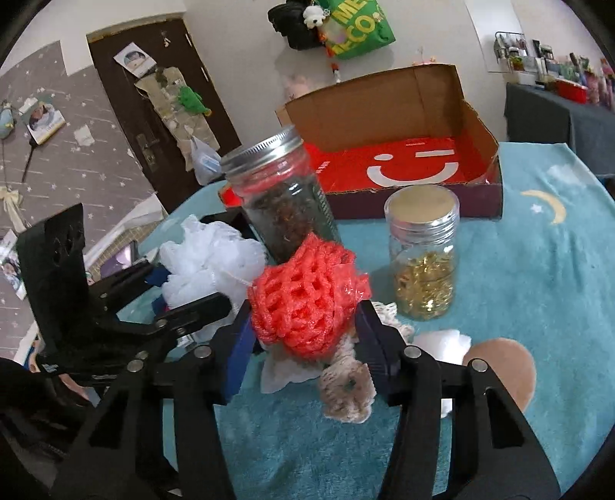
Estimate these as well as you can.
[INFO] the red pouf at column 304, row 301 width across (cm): 5.1
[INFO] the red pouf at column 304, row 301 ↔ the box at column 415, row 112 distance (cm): 40.7
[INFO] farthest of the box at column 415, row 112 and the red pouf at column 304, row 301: box
